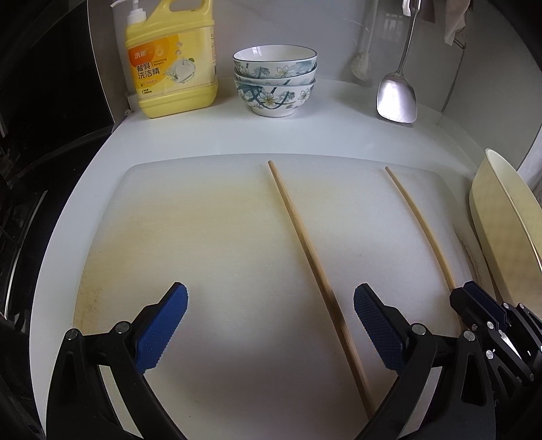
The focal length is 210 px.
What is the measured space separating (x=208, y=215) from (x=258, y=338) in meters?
0.095

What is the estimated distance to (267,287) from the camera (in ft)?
0.402

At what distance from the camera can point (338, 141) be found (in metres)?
0.242

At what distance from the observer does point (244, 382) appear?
8.9cm

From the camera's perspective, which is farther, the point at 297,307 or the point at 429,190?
the point at 429,190

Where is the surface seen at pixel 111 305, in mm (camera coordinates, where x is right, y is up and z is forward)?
(-112, -56, 106)

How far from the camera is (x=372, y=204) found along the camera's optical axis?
0.165m

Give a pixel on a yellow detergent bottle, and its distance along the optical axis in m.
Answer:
(171, 68), 0.211 m

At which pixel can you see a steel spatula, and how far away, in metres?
(396, 98), 0.265 metres

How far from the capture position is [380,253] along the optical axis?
138 mm

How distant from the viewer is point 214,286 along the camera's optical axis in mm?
121

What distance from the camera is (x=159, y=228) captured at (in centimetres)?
14.3

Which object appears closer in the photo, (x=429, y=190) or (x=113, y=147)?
(x=429, y=190)

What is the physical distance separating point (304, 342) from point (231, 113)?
0.307 m

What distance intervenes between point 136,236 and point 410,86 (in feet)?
1.528

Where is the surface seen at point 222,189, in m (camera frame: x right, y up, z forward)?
(-0.040, 0.030, 0.167)

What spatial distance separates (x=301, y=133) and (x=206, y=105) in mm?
172

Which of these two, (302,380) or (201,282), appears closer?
(302,380)

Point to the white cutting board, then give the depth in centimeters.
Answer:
[203, 237], 14.1 centimeters

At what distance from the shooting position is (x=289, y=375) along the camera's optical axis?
93 millimetres
